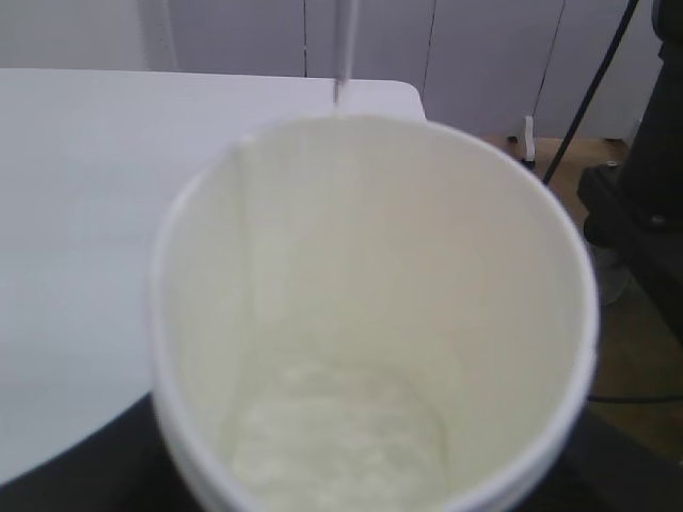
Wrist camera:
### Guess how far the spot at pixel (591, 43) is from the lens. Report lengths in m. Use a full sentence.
From the viewpoint of this photo, the spot at pixel (591, 43) is 1.790 m away.

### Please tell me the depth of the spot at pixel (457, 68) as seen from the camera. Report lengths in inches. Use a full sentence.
Measured from the camera, the spot at pixel (457, 68) is 70.9 in away.

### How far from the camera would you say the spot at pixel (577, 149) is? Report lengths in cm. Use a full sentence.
The range from the camera to the spot at pixel (577, 149) is 203.8 cm.

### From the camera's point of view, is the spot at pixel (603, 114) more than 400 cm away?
No

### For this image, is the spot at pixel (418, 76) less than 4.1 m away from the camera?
Yes

